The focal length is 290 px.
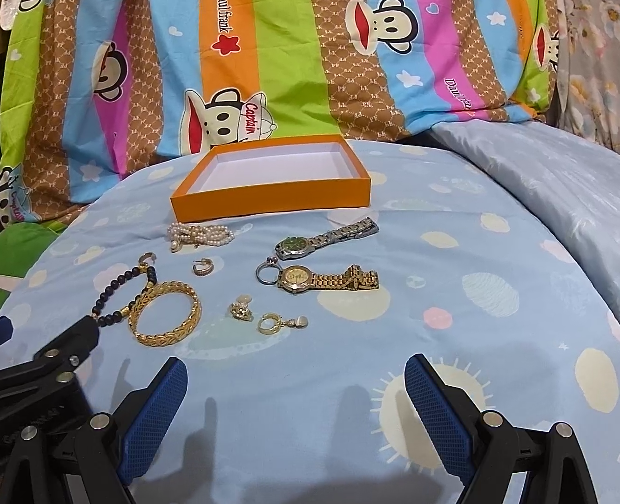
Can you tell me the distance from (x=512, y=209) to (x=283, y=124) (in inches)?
19.07

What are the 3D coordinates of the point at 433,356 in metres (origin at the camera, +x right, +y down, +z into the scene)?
(0.072, 0.058, 0.148)

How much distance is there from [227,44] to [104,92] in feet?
1.166

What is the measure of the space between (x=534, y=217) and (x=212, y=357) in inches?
14.84

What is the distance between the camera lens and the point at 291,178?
37.1 centimetres

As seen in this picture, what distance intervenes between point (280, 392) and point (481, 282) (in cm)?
16.5

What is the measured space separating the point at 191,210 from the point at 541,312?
335mm

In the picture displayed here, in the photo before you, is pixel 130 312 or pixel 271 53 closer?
pixel 130 312

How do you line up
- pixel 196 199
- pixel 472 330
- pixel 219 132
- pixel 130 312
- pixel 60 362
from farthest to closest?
pixel 219 132 > pixel 196 199 > pixel 130 312 > pixel 472 330 > pixel 60 362

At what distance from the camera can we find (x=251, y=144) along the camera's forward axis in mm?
445

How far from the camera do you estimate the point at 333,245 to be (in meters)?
0.240

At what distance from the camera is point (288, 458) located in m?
0.109

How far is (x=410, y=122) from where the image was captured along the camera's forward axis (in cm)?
53.5

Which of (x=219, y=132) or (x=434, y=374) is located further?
(x=219, y=132)

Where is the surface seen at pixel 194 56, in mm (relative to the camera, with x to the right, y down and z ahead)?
(-258, -465, 521)

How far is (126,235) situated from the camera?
0.282 meters

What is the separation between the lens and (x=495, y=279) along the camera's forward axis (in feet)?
0.641

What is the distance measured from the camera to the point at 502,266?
0.681ft

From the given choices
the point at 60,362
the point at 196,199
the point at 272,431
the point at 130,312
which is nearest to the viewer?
the point at 60,362

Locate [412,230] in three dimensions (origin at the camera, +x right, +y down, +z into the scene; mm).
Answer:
(94, -21, 254)

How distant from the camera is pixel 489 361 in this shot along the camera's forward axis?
0.460ft

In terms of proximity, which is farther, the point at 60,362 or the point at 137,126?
the point at 137,126

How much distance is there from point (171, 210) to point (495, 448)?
0.370 metres
